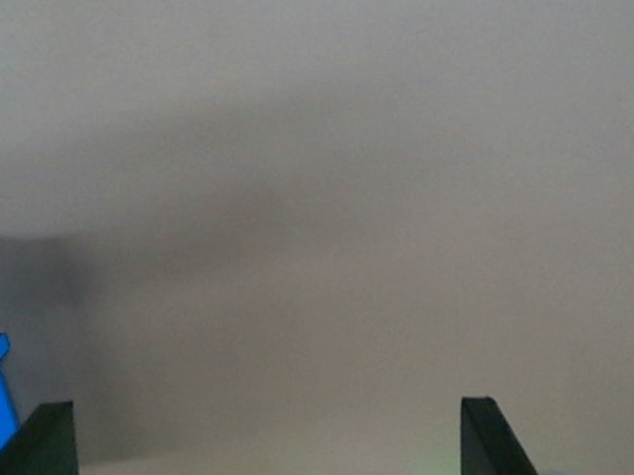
Give the depth of the point at (558,68) relative to the camera. Roughly is fine.
574mm
So how far is the point at (210,85) from the point at (558,68)? Roughly is fine.
314mm
Compute the depth of the point at (202,178) in camera coordinates. Roughly is fine.
618mm
Camera distance of the point at (557,256)? Roughly is fine.
639mm
From where this photo was taken, how far away is the point at (141,66)? Roughly is fine.
581mm
camera to the point at (281,245) distance pls
Roughly is fine.
641mm
What's the distance to the point at (210,85) from the camera position? Roughly is fine.
586mm
